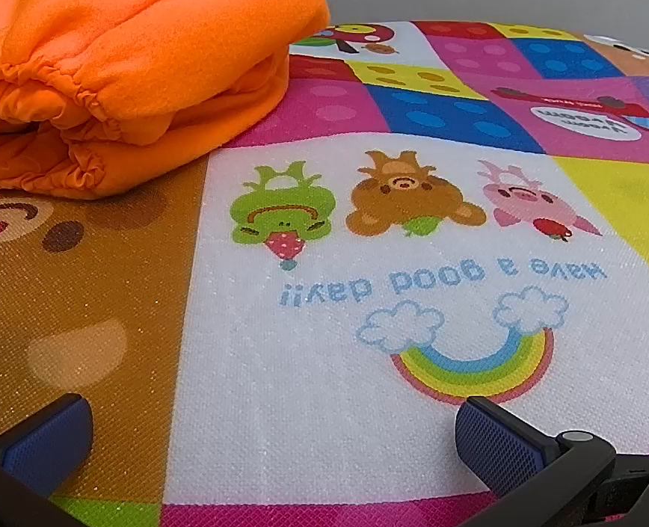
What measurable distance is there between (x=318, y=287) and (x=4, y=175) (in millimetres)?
158

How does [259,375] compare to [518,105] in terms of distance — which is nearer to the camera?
[259,375]

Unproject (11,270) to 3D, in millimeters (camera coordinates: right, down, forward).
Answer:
(-117, 2, 189)

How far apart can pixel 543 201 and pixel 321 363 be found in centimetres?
14.2

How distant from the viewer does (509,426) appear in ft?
0.339

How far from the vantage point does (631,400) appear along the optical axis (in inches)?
6.09

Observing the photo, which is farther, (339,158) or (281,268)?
(339,158)

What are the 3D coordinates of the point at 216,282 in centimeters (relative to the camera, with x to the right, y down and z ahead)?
(-3.7, 0.6, 18.8)

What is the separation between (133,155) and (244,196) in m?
0.050

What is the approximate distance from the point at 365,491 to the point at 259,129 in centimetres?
20.9

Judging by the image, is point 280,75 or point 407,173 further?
point 280,75

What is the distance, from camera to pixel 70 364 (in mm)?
156

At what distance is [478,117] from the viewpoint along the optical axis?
0.330 metres

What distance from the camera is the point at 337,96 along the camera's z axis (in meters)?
0.333

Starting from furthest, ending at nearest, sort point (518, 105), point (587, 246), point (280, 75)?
point (518, 105) > point (280, 75) > point (587, 246)

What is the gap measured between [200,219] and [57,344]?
80 millimetres

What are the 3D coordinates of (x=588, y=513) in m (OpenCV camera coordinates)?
(0.044, 0.040, 0.078)

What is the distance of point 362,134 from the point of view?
0.283 metres

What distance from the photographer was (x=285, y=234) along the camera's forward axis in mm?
212

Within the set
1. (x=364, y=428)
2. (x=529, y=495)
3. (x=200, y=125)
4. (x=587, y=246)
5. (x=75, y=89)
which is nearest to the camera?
(x=529, y=495)

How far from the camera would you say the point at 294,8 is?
10.03 inches

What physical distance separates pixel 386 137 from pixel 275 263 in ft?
0.369

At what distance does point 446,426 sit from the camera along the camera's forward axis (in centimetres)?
14.4
